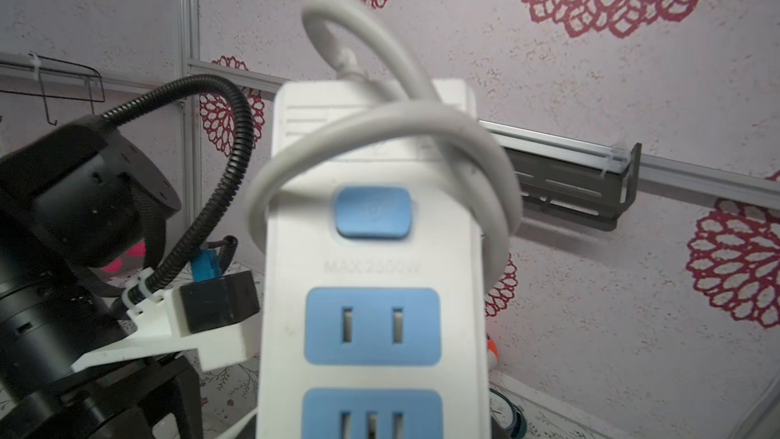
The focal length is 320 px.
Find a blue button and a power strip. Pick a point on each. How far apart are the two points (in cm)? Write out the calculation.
Blue button: at (371, 208), depth ≈ 7.6 cm
Power strip: at (374, 418), depth ≈ 7.1 cm
Difference in the image plane ≈ 4.4 cm
Depth difference = 7.6 - 7.1 = 0.5 cm
Total distance = √(difference in the image plane² + depth difference²) = √(4.4² + 0.5²) = 4.4 cm
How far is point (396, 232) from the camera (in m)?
0.075
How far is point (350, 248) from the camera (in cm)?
7.7
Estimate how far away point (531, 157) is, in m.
0.501
